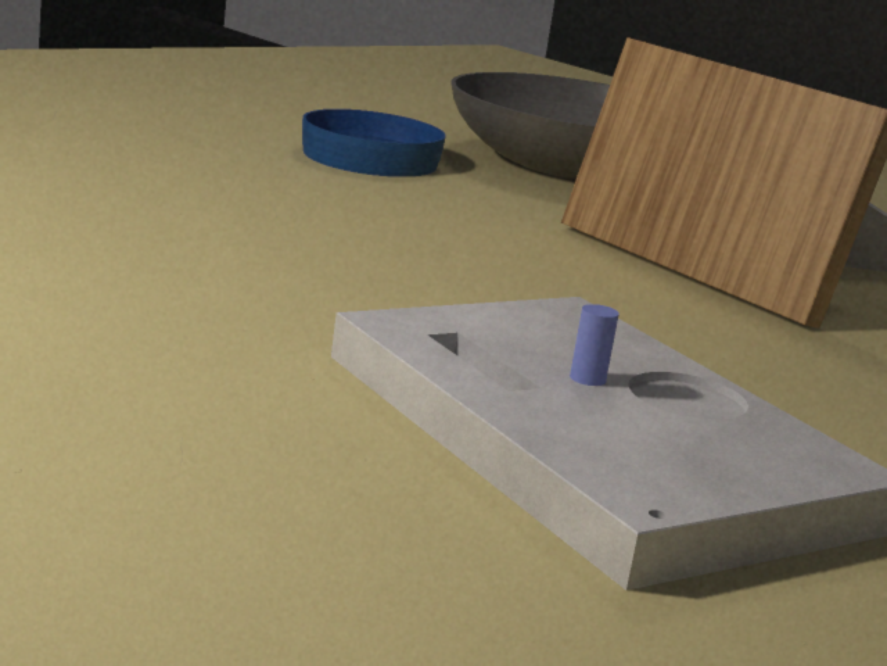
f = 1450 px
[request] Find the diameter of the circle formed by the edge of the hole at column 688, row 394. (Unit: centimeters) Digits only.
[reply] 4.4
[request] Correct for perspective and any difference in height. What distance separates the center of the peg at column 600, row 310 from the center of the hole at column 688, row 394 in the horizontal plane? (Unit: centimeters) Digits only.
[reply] 3.7
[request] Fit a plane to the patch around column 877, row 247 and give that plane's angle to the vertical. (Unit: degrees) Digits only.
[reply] 0
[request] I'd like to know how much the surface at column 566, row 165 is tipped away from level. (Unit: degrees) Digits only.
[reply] 35
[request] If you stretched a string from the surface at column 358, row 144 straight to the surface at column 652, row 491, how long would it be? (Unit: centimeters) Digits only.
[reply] 44.7
